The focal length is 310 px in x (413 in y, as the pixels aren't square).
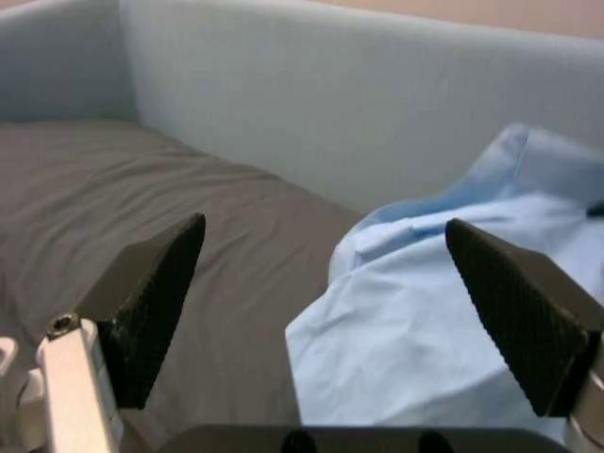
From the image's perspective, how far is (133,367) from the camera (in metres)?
0.079

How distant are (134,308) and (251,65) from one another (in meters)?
0.842

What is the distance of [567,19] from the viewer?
25.31 inches

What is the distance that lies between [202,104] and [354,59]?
1.567 ft

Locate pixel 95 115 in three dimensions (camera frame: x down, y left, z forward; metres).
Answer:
(-0.281, 0.676, 1.004)

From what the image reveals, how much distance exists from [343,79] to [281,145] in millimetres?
217

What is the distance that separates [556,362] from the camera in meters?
0.077

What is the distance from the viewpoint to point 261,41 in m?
0.808

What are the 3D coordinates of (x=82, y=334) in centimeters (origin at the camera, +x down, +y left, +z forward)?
(1.9, 5.1, 7.1)

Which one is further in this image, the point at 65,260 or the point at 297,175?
the point at 297,175

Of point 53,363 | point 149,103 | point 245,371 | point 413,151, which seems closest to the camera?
point 53,363

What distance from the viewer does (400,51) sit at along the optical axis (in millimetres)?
688

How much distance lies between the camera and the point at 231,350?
0.357 m

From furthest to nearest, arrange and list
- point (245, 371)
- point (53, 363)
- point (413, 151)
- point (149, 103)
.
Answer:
point (149, 103)
point (413, 151)
point (245, 371)
point (53, 363)

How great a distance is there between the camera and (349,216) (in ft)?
2.282

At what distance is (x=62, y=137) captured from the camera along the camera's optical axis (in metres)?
0.757

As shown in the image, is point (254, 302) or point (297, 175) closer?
point (254, 302)

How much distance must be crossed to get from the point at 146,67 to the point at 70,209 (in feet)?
2.084

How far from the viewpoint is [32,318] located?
1.262 feet

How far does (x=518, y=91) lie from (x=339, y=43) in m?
0.388

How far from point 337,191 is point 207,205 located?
36.4cm

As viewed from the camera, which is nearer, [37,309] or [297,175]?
[37,309]

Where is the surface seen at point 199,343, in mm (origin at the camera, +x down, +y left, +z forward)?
(102, 118, 359)
